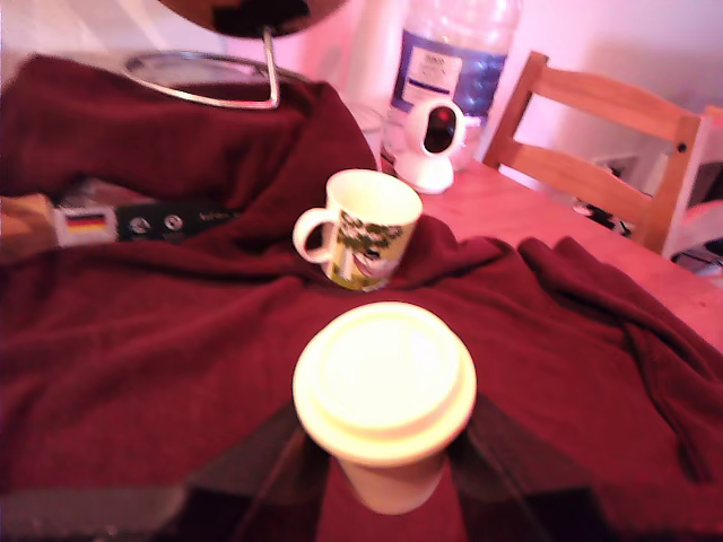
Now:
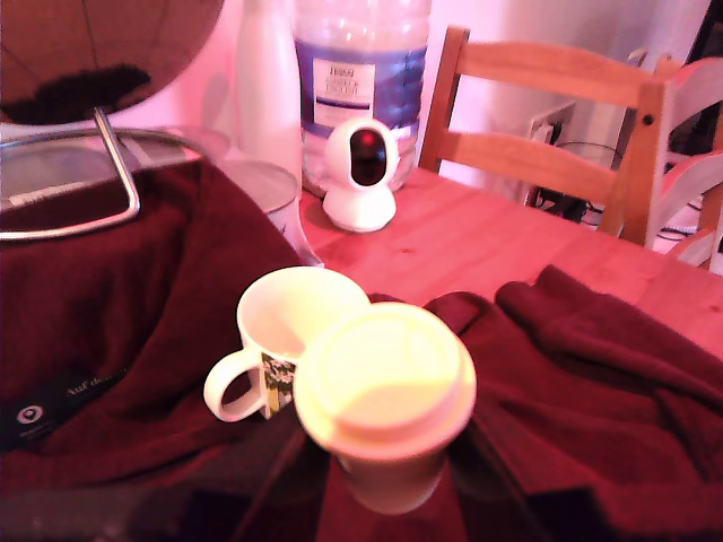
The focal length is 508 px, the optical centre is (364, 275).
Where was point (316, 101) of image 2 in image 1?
[408, 81]
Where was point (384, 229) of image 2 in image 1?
[439, 195]
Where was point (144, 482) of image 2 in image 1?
[239, 284]
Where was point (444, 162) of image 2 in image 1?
[504, 166]
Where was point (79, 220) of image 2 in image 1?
[237, 101]
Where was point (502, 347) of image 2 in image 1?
[513, 276]
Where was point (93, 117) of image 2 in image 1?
[261, 35]
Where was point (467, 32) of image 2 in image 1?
[546, 58]
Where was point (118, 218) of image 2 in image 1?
[261, 106]
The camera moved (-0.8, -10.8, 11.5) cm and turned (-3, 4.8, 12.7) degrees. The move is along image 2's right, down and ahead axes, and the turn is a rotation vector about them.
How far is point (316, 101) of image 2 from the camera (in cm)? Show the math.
Same point in image 1: (408, 81)
Lens distortion: small
Corrected for the turn = (408, 81) rotated by (3, -4.8, -12.7) degrees = (319, 50)
Shift in y = 50 − 101 = -51 px
Pixels from centre = 50 − 275 = -225 px
Depth = (focal length × move down − pixels from centre × move ahead) ÷ shift = (508 × (-10.8) − (-225) × 11.5) ÷ (-51) = (-5486.4 − (-2587.5)) ÷ (-51) = -2898.9 ÷ (-51) = 56.8 cm
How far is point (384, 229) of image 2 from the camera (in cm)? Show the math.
Same point in image 1: (439, 195)
Lens distortion: small
Corrected for the turn = (439, 195) rotated by (3, -4.8, -12.7) degrees = (374, 158)
Shift in y = 158 − 229 = -71 px
Pixels from centre = 158 − 275 = -117 px
Depth = (focal length × move down − pixels from centre × move ahead) ÷ shift = (508 × (-10.8) − (-117) × 11.5) ÷ (-71) = (-5486.4 − (-1345.5)) ÷ (-71) = -4140.9 ÷ (-71) = 58.3 cm
